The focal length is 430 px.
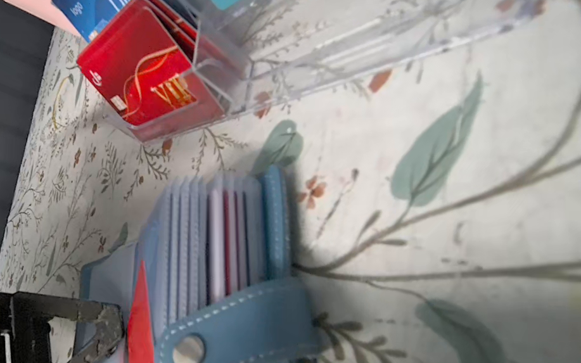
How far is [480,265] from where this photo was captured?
0.364 feet

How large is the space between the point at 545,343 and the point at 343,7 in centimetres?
11.3

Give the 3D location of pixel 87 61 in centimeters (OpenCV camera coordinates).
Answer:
(-11.0, -6.3, 21.8)

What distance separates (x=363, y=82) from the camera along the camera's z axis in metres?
0.150

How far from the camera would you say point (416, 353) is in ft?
0.371

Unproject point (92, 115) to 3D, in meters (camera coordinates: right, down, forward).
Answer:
(-0.175, -0.057, 0.356)

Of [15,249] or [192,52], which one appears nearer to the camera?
[192,52]

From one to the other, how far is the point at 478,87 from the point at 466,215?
3.0 centimetres

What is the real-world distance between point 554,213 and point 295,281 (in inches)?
2.33

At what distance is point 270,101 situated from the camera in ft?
0.585

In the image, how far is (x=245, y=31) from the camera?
18.6 cm

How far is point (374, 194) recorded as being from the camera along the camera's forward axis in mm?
135

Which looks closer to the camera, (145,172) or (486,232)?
(486,232)

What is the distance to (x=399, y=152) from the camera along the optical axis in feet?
0.440

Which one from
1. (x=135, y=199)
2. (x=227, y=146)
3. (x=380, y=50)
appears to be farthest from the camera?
(x=135, y=199)

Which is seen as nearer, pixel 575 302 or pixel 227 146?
pixel 575 302

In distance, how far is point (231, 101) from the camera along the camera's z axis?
7.50 inches

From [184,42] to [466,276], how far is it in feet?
0.439

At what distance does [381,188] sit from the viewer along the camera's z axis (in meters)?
0.134

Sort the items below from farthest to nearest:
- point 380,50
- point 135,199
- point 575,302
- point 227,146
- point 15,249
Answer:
point 15,249
point 135,199
point 227,146
point 380,50
point 575,302

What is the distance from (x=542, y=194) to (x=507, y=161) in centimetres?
1.0

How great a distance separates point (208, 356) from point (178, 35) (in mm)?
125

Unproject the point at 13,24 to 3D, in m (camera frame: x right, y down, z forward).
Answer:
(-0.440, -0.243, 0.616)
